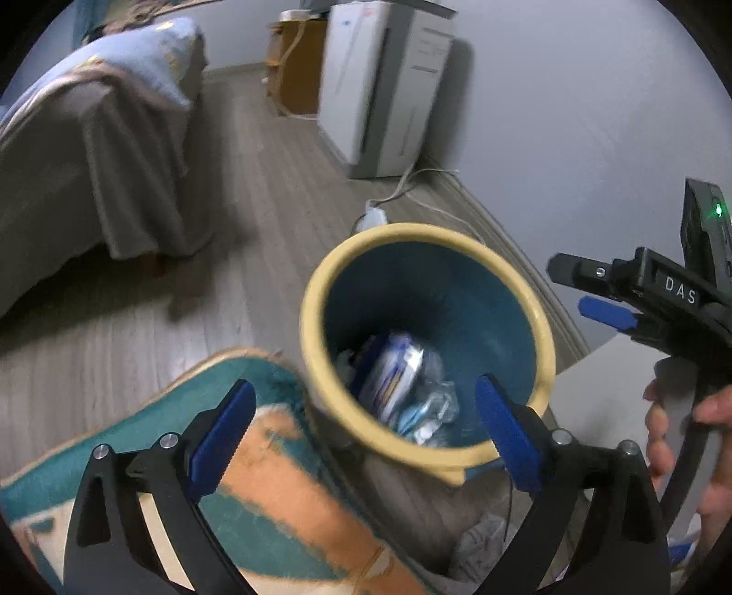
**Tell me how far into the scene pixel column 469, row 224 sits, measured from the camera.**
28.1 inches

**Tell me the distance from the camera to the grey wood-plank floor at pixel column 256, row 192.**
30.3 inches

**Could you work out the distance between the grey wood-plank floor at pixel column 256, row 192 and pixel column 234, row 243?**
9.0 inches

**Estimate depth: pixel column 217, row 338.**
19.4 inches

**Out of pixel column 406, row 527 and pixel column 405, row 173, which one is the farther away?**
pixel column 405, row 173

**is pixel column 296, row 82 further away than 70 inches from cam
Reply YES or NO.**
NO

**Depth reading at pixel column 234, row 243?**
25.1 inches

